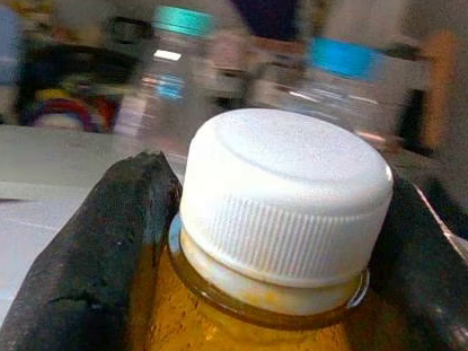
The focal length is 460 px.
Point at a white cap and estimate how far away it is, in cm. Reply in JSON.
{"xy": [288, 192], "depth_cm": 5.8}
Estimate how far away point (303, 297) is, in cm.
6.2
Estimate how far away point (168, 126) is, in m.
0.295
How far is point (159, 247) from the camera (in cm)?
7.0
